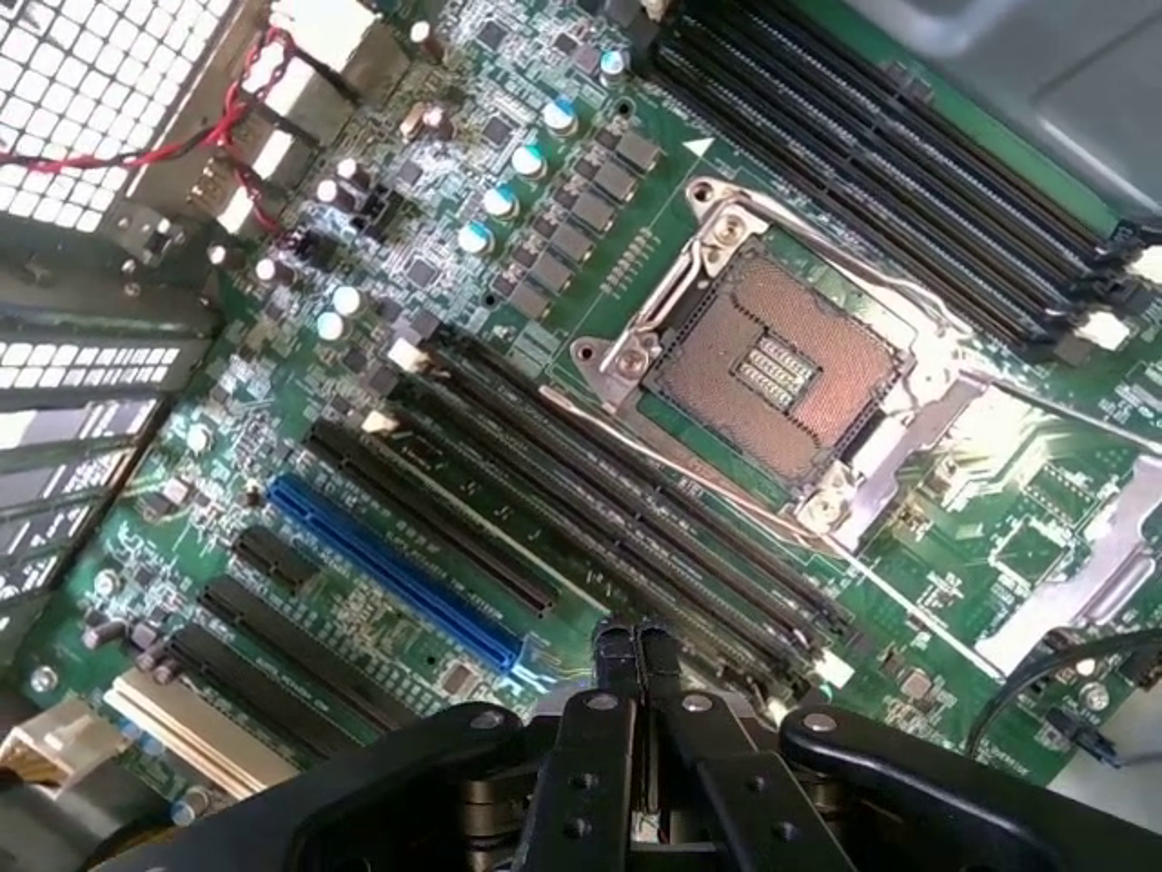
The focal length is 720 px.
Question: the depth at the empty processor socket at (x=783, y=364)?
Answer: 0.206 m.

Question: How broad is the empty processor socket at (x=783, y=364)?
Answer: 0.059 m.

